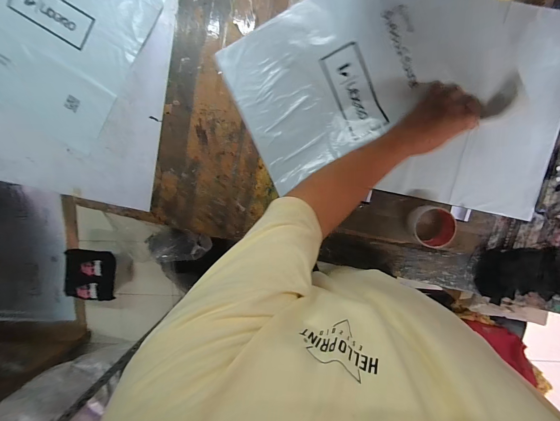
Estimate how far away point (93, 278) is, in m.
1.280
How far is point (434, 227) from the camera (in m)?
0.534
